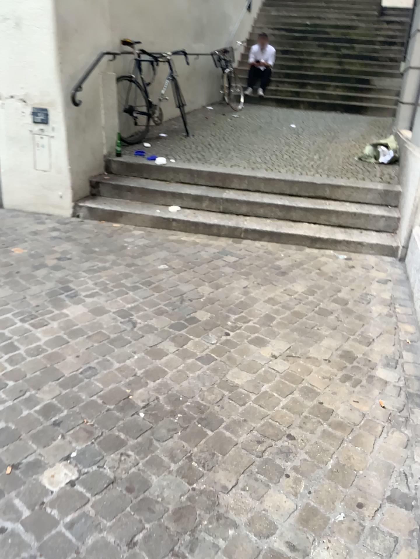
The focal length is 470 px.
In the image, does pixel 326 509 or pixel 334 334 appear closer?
pixel 326 509

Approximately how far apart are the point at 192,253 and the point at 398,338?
1.52 meters

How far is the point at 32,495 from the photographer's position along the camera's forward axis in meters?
1.44

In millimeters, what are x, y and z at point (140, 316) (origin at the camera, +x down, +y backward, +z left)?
(232, -2502, 371)

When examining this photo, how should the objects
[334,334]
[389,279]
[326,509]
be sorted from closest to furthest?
1. [326,509]
2. [334,334]
3. [389,279]

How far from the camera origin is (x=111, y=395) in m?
1.90

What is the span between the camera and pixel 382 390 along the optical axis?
6.65ft

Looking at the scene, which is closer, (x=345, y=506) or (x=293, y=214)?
(x=345, y=506)

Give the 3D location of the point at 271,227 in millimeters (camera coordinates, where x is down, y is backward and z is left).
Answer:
(-374, -3764, -501)

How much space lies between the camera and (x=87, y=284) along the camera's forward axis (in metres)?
2.83

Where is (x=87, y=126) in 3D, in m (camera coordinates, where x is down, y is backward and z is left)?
(-1.30, -4.12, 1.08)

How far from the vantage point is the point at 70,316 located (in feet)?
8.06

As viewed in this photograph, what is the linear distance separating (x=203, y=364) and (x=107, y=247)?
5.18ft

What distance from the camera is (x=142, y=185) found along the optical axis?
13.9 feet

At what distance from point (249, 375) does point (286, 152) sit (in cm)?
343

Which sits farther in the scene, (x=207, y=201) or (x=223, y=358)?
(x=207, y=201)

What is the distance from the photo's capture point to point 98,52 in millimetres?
4172

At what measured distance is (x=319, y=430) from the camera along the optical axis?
5.81 feet

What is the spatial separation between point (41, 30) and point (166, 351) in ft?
9.39

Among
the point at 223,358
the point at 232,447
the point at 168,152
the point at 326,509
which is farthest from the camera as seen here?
the point at 168,152

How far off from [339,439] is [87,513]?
0.92 m

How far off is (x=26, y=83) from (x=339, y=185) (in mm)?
2677

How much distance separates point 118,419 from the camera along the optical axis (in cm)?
177
